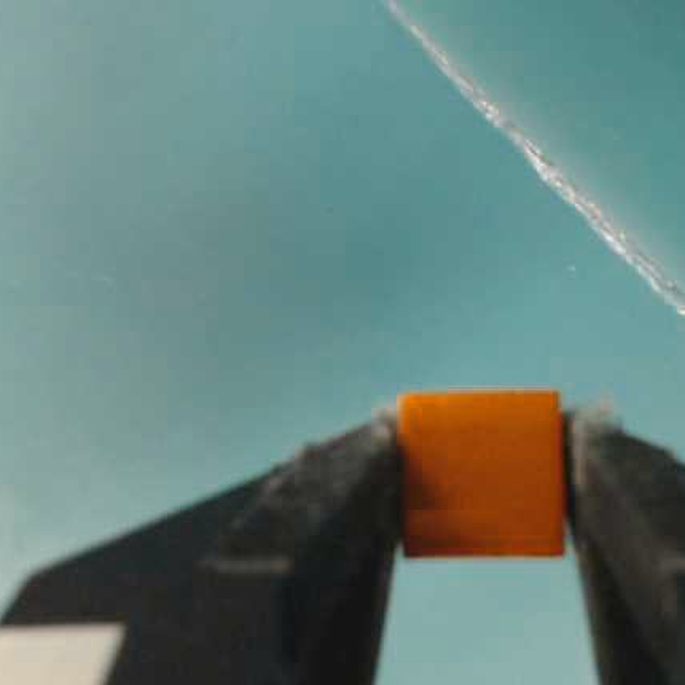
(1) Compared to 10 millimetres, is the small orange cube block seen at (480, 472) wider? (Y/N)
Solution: Y.
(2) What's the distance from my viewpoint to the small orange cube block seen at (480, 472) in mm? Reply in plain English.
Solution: Its depth is about 138 millimetres.
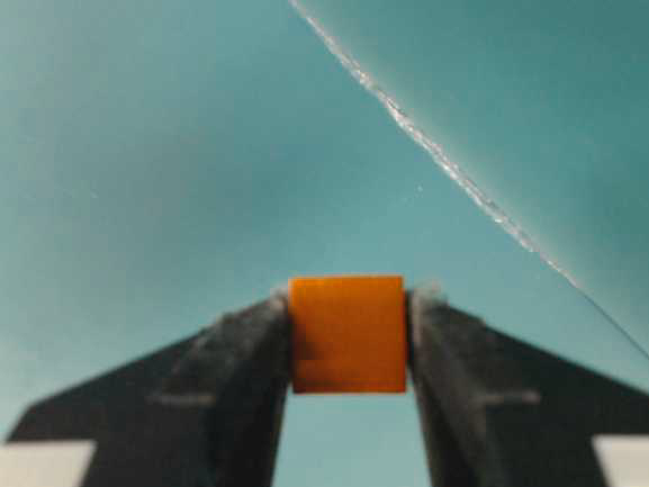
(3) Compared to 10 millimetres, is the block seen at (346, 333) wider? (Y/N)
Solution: Y.
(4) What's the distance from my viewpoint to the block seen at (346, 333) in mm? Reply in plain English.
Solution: Its depth is about 141 millimetres.
